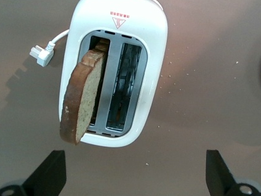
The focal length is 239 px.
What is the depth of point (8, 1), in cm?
44.1
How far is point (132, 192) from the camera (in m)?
0.571
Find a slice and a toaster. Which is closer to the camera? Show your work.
Slice: at (82, 93), depth ~ 25.3 cm
Toaster: at (116, 37), depth ~ 30.6 cm
Compare the depths: 25.3 < 30.6
Closer: slice
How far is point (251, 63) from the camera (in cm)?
48.7
